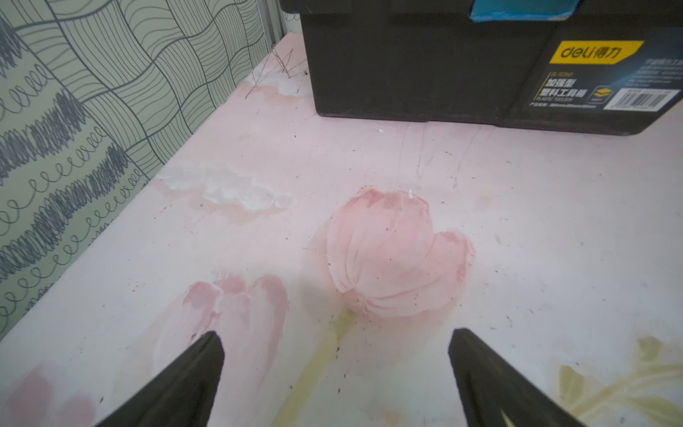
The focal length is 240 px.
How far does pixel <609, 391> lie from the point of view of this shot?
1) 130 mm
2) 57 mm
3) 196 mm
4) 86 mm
1
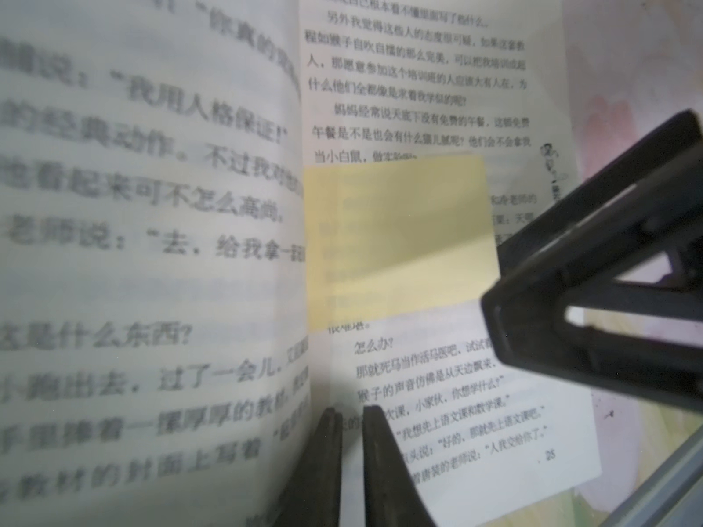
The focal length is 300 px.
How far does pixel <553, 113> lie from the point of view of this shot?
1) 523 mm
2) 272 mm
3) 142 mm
3
